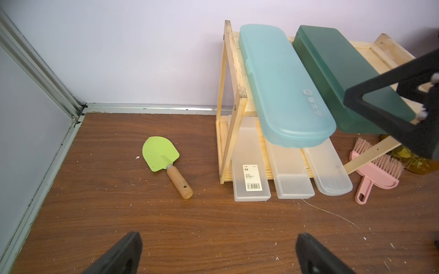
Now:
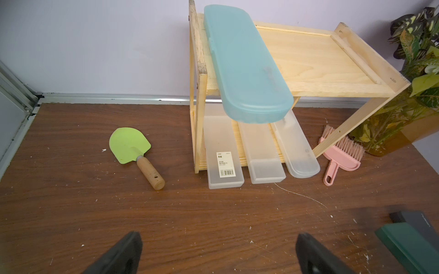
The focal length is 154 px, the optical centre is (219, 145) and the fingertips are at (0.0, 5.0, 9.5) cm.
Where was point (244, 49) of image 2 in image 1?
[281, 70]
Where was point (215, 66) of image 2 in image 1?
[253, 88]
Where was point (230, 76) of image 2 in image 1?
[269, 100]
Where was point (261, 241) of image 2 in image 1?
[287, 259]
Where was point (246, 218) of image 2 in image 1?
[271, 233]
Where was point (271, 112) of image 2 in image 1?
[312, 139]
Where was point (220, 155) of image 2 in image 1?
[246, 168]
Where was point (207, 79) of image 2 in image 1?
[246, 102]
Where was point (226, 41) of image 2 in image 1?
[264, 62]
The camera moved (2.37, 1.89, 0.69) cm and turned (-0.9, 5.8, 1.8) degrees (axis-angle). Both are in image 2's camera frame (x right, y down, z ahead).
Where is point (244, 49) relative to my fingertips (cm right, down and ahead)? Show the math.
Match in image 1: (281, 70)
Lens distortion: small
Corrected for the turn = (281, 70) rotated by (0.9, -5.8, -1.8) degrees = (262, 68)
Parallax in y = 68 − 49 = 19 px
Pixels from centre = 68 − 145 = -77 px
Depth = (focal length × move down − pixels from centre × move ahead) ÷ parallax = (154 × 1.89 − (-77) × 0.69) ÷ 19 = (291.06 − (-53.13)) ÷ 19 = 344.19 ÷ 19 = 18.1 cm
Right of the camera ≈ 2.9 cm
Down from the camera ≈ -10.7 cm
From the fingertips = (right, down, depth) − fingertips = (2.9, -10.7, 18.1) − (0.0, 5.0, 9.5) = (2.9, -15.7, 8.6) cm
Would the fingertips close on that exact spot? no
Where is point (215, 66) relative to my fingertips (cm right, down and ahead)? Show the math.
Match in image 1: (253, 88)
Lens distortion: small
Corrected for the turn = (253, 88) rotated by (0.9, -5.8, -1.8) degrees = (235, 85)
Parallax in x = 235 − 215 = 20 px
Pixels from centre = 235 − 219 = 16 px
Depth = (focal length × move right − pixels from centre × move ahead) ÷ parallax = (154 × 2.37 − 16 × 0.69) ÷ 20 = (364.98 − 11.04) ÷ 20 = 353.94 ÷ 20 = 17.7 cm
Right of the camera ≈ -0.4 cm
Down from the camera ≈ -8.6 cm
From the fingertips = (right, down, depth) − fingertips = (-0.4, -8.6, 17.7) − (0.0, 5.0, 9.5) = (-0.4, -13.6, 8.2) cm
Would the fingertips close on that exact spot? no
